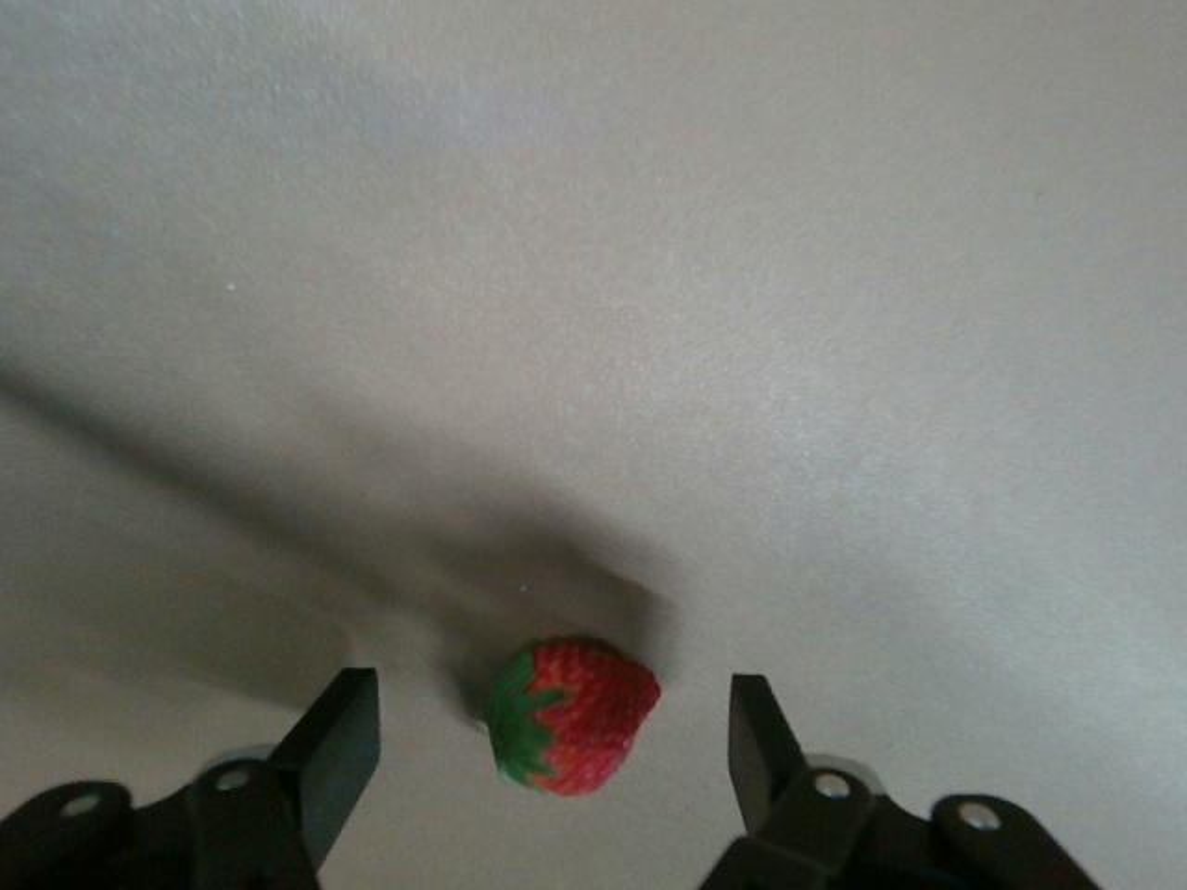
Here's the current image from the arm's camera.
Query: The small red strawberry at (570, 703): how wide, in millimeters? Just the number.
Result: 33
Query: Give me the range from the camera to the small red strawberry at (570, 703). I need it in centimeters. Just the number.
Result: 15.6
